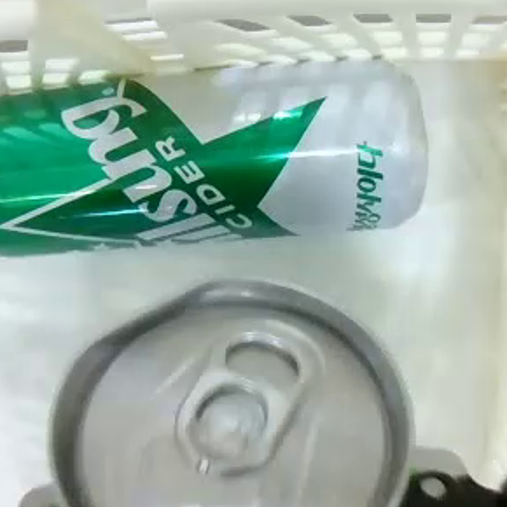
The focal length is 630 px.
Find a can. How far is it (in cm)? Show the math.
Position in the image: (219, 156)
Opposite edges: (183, 75), (198, 242)
Apparent size = √((198 - 183)² + (242 - 75)²) = 168 px
Real size ≈ 4.8 cm
Distance from the camera = focal length · real size / apparent size = 630 · 4.8 / 168 = 18.0 cm
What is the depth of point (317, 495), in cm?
10.0
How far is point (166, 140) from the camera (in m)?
0.167
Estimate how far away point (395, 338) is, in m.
0.229
